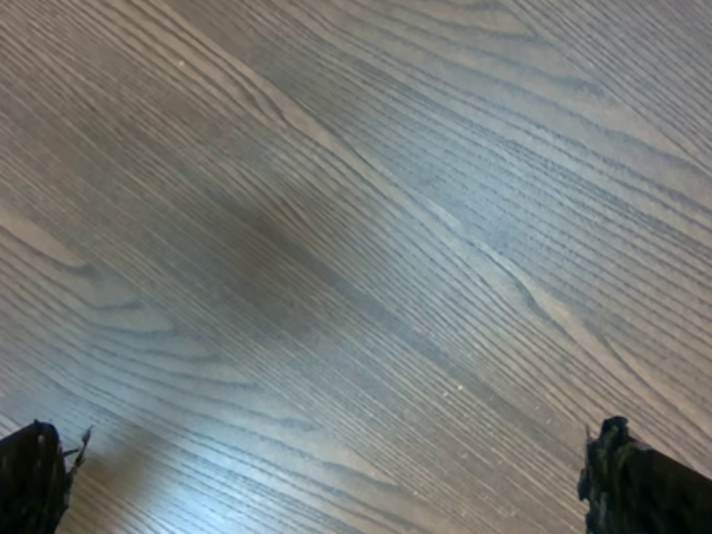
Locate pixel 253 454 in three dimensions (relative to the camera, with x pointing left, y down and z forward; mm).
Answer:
(69, 127, 365)

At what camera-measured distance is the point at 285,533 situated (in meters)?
0.373

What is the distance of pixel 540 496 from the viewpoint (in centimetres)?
37.7

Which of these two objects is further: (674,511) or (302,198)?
(302,198)

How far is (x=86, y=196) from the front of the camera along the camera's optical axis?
33.9 cm

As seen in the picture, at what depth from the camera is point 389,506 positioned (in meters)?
0.374

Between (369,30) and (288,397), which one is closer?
(369,30)

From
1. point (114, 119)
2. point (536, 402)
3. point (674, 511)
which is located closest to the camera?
point (674, 511)

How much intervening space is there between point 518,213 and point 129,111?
254mm

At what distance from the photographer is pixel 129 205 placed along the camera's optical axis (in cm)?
34.1

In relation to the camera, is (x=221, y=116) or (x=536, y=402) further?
(x=536, y=402)

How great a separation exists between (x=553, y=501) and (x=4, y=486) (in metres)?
0.377

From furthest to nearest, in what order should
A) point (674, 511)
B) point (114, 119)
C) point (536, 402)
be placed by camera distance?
1. point (536, 402)
2. point (114, 119)
3. point (674, 511)

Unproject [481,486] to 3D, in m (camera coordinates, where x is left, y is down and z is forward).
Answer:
(-0.085, 0.150, 0.375)

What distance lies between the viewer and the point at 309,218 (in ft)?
1.139

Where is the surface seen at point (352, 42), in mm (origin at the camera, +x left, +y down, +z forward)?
(2, -139, 335)

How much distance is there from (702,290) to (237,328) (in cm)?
30.6

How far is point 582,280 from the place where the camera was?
1.180ft

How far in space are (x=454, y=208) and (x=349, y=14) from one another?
137 mm

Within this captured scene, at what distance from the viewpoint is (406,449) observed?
369 millimetres

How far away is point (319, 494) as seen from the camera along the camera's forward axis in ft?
1.216

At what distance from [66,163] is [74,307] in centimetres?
9.3
